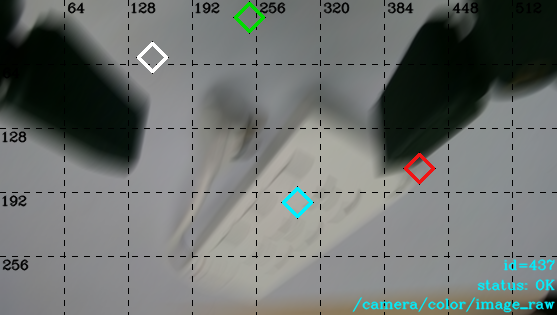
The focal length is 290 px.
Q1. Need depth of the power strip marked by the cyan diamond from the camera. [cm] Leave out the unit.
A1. 20.3

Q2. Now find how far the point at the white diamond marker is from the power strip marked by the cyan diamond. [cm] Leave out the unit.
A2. 13.3

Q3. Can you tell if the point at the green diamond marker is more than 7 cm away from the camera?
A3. yes

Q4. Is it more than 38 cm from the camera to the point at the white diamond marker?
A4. no

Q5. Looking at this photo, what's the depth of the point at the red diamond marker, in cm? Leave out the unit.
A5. 20.4

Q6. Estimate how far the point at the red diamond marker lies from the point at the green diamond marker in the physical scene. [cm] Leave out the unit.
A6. 15.3

